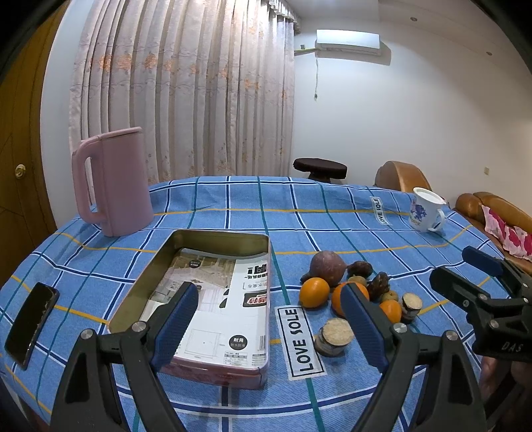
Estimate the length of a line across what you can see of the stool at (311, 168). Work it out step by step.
Physical span ≈ 60.3 cm
Edge pixels: (292, 165), (346, 175)
Apparent span = √((346 − 292)² + (175 − 165)²) = 55 px
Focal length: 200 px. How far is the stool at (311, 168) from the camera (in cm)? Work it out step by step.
Depth = focal length × physical span ÷ apparent span = 200 × 60.3 ÷ 55 = 219.3 cm
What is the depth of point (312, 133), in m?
2.457
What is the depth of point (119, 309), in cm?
15.0
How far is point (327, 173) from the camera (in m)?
2.098
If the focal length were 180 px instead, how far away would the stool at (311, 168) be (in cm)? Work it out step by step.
Depth = focal length × physical span ÷ apparent span = 180 × 60.3 ÷ 55 = 197.3 cm
